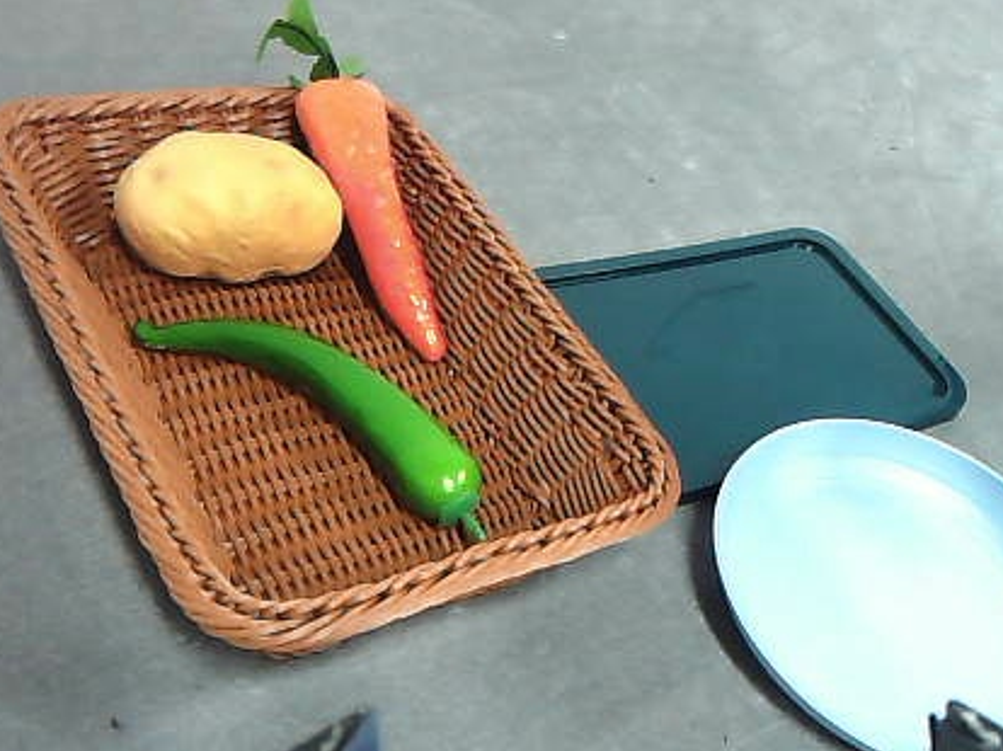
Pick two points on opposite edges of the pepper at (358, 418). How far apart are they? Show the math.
Real size: about 14.3 cm
Edges: (198, 319), (481, 494)
Apparent size = sqrt((481 - 198)^2 + (494 - 319)^2) = 333 px
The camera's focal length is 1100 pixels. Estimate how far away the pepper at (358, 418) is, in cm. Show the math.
Distance = focal length * real size / apparent size = 1100 * 14.3 / 333 = 47.2 cm
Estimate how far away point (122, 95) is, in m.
0.480
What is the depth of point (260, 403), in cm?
46.3
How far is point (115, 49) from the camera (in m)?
0.602
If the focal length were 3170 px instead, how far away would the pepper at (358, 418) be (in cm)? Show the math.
Distance = focal length * real size / apparent size = 3170 * 14.3 / 333 = 136.1 cm
